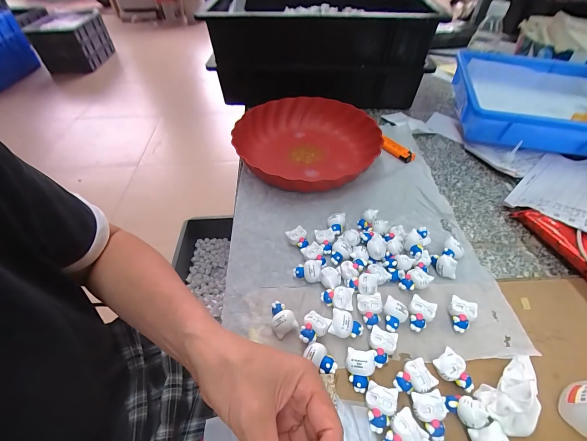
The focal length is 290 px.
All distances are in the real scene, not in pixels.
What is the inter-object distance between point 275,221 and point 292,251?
0.180 ft

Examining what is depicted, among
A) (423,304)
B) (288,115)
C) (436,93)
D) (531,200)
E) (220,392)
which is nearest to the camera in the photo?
(220,392)

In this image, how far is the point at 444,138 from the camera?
55.3 centimetres

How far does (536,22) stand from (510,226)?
713 mm

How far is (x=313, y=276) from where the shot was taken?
1.103 feet

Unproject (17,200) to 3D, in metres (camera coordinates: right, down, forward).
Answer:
(-0.198, -0.014, 0.207)

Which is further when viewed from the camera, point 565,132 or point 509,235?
point 565,132

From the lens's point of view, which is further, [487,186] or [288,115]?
[288,115]

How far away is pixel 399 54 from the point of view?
0.55m

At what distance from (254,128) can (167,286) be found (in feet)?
1.14

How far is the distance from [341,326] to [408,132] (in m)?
0.41

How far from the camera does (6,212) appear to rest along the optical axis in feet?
0.66

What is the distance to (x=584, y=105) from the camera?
1.974ft

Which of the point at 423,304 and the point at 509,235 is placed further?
the point at 509,235

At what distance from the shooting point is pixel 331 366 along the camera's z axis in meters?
0.26

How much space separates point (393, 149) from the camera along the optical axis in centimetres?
52.4

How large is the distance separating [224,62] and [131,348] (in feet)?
1.69

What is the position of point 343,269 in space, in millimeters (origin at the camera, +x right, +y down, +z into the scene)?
(59, 59, 341)

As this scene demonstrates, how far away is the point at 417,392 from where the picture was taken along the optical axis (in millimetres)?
252

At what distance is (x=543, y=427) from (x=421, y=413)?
0.11 meters

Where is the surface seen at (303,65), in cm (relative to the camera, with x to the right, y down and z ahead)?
(1.9, -29.2, 54.5)

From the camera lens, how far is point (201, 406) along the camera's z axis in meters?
0.45

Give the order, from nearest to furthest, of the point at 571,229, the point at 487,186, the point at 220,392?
the point at 220,392, the point at 571,229, the point at 487,186
